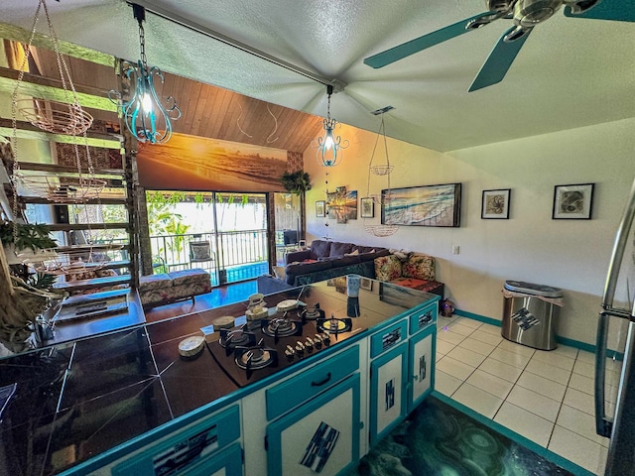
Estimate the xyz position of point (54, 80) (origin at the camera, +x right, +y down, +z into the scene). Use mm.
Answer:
(-1496, -893, 1406)

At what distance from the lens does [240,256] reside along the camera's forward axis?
6531 millimetres

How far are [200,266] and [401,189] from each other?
16.2 feet

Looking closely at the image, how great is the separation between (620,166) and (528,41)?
7.48 ft

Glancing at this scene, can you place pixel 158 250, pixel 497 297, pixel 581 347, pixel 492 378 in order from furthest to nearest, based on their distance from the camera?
pixel 158 250 > pixel 497 297 > pixel 581 347 > pixel 492 378

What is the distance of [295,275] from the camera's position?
10.4 feet

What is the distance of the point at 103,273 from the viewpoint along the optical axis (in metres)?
2.54

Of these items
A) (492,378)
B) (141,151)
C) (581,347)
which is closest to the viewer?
(492,378)

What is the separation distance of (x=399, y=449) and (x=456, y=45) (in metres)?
2.47

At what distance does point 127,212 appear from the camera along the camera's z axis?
74.0 inches

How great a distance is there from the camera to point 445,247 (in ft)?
12.7

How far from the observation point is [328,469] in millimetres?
1282

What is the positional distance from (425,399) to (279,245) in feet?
16.8

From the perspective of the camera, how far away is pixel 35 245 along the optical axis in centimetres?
109

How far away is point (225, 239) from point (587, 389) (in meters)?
6.17

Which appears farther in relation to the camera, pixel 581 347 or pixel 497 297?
pixel 497 297

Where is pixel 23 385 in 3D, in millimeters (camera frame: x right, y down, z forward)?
(-1136, 569, 956)

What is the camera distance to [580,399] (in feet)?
6.79

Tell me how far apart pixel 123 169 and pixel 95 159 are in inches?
122

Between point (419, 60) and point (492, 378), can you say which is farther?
point (492, 378)

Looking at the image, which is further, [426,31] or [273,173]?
[273,173]

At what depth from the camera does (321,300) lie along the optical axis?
190cm

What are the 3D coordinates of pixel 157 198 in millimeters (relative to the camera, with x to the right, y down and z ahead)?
(-3278, -802, 5066)
